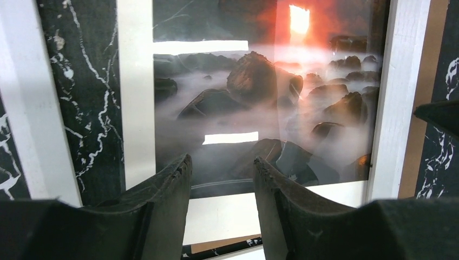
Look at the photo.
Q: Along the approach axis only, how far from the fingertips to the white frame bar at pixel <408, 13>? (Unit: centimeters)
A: 14.8
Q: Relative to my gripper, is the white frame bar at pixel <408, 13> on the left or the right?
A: right
